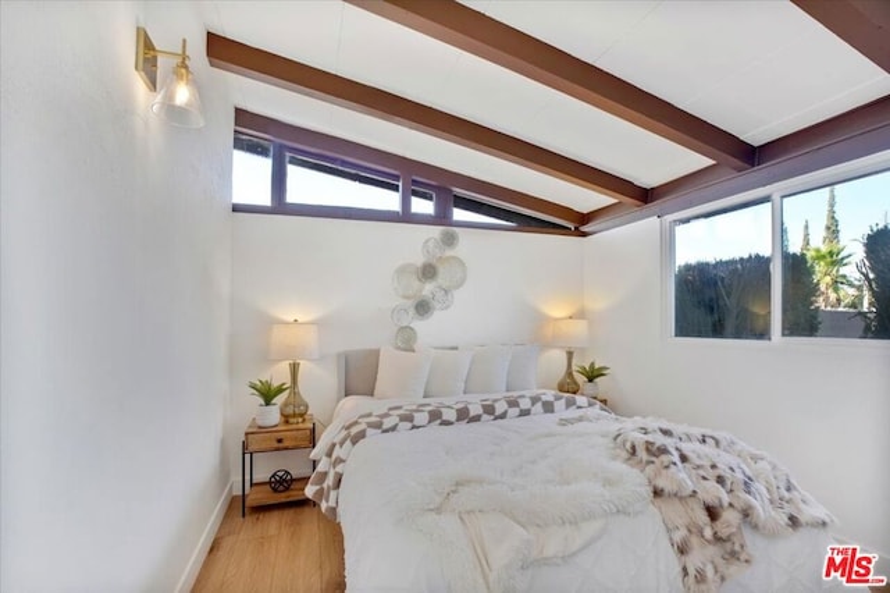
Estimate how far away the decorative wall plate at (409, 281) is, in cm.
368.9
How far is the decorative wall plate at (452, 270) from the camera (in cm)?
384.0
